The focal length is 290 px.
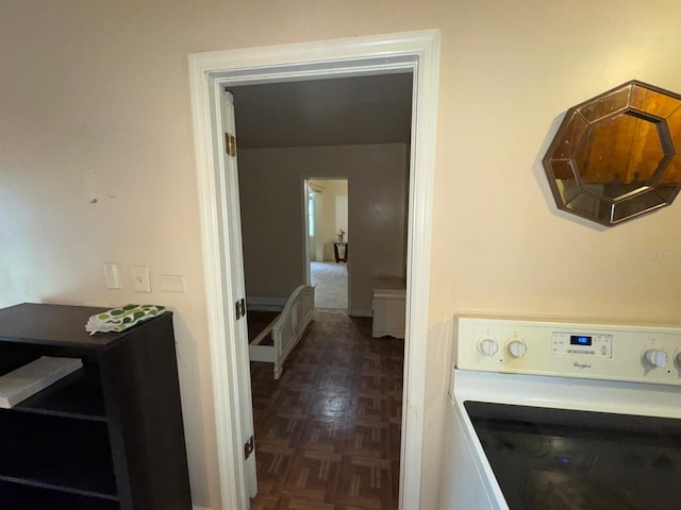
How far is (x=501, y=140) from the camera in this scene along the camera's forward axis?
0.96 metres

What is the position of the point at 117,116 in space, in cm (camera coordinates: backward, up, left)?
(-115, 55, 88)

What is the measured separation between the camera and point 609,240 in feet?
3.16

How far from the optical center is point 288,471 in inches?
66.1

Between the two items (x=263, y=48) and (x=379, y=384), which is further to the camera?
(x=379, y=384)

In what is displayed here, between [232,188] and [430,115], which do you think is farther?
[232,188]

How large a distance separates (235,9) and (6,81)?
1.03 meters

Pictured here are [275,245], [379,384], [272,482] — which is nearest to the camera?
[272,482]

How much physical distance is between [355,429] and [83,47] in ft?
7.99

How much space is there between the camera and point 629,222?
3.10 ft

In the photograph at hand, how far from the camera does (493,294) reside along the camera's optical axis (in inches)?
41.3

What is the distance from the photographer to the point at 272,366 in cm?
278

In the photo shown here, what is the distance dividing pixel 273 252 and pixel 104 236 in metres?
3.33

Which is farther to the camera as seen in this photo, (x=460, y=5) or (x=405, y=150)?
(x=405, y=150)

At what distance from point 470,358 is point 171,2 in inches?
64.9

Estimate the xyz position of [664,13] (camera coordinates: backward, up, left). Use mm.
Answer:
(-841, 700, -936)

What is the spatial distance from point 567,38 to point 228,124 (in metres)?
1.21

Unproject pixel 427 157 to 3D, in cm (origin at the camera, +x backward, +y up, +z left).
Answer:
(-98, 33, -29)

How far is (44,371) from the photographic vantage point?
119cm

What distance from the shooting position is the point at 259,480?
1.62 m

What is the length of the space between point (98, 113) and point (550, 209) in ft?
5.69

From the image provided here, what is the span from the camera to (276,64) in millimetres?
1019

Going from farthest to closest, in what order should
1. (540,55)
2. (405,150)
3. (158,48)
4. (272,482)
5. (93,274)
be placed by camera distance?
1. (405,150)
2. (272,482)
3. (93,274)
4. (158,48)
5. (540,55)
